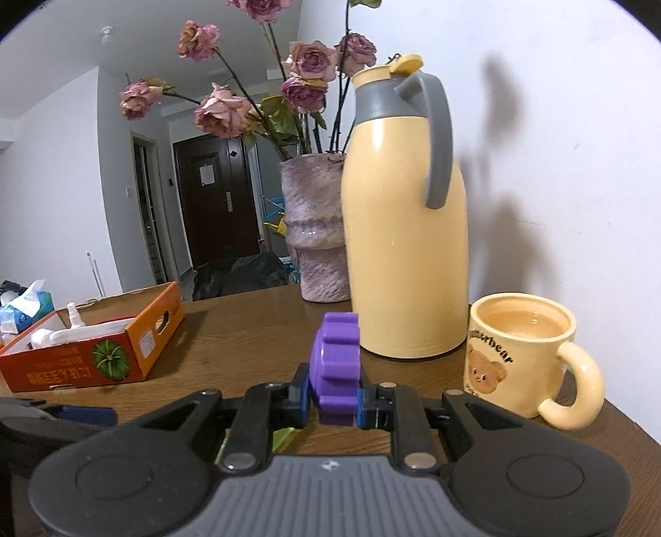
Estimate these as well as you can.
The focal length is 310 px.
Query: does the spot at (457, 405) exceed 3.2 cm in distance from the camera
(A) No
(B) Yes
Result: (B) Yes
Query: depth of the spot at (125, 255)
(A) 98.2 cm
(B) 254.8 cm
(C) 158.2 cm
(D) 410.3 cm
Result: (B) 254.8 cm
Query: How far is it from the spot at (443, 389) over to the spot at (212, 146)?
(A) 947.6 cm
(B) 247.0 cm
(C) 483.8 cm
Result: (C) 483.8 cm
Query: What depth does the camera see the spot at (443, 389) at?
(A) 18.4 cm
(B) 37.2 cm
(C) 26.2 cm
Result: (C) 26.2 cm
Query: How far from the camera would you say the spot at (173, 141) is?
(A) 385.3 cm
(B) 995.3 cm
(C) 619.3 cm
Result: (A) 385.3 cm
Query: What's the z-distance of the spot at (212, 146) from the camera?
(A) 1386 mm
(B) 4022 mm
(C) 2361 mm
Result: (B) 4022 mm
